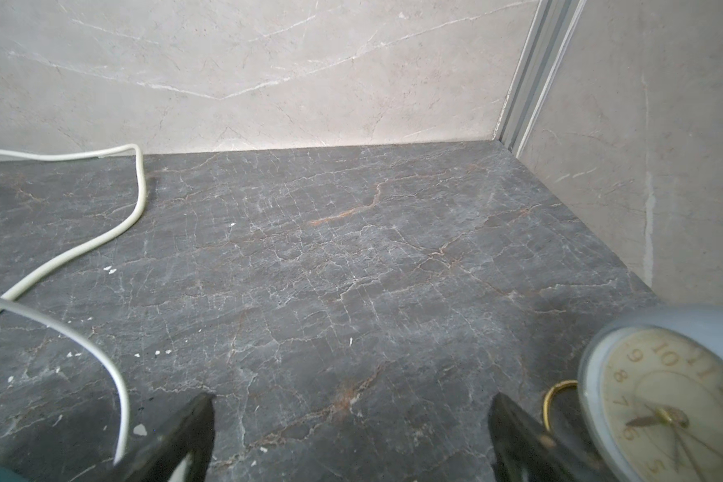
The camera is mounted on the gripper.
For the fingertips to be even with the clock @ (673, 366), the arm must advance 1.0 inches.
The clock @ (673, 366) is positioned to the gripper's right.
